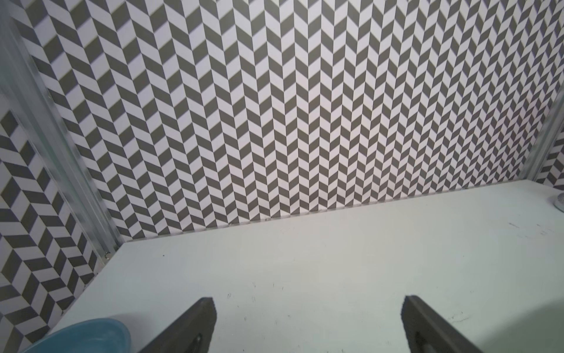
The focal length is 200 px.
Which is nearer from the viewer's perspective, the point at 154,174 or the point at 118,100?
the point at 118,100

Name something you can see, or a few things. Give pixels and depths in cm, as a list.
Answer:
- blue bowl [89, 336]: 22.3 cm

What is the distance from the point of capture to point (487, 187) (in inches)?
22.16

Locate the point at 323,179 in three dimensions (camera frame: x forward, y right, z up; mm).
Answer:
(476, 61, 20)

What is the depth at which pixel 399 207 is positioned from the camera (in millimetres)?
487

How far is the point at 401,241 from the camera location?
382 mm

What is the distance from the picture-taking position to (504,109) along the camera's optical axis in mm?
516

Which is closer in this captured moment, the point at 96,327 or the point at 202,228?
the point at 96,327

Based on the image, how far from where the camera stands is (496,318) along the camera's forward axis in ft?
0.825

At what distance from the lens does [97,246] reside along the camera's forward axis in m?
0.373

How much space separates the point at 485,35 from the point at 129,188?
802 millimetres

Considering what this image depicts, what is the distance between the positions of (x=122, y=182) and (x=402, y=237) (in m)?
0.561

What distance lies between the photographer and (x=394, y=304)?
0.273 meters

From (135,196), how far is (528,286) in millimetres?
696

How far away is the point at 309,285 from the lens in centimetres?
30.2

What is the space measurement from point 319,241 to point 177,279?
0.826ft

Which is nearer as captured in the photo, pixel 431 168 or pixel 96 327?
pixel 96 327

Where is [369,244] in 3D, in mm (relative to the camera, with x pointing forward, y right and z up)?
(378, 133, -97)
